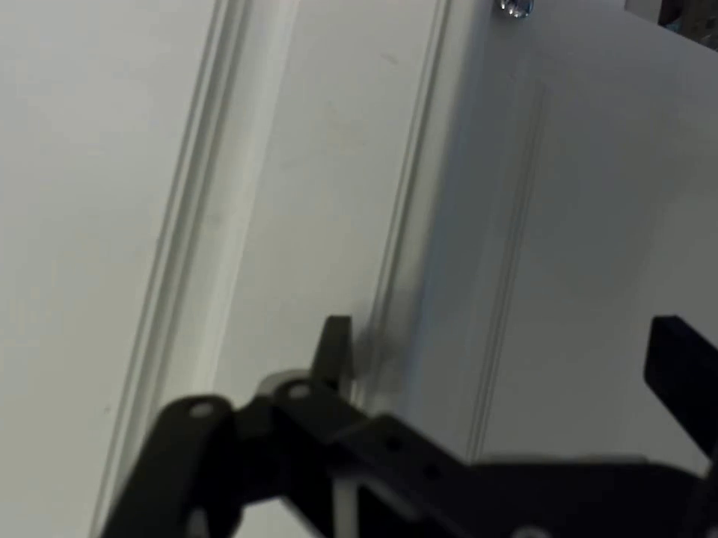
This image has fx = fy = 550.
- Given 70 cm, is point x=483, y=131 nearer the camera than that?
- Yes
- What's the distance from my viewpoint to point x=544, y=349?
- 39.7 cm
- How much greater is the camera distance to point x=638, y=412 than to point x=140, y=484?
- 33.1 cm
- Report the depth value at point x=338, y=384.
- 12.8 cm
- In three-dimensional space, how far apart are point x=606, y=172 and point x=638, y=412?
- 19.3 cm
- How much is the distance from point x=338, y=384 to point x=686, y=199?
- 42.1 cm
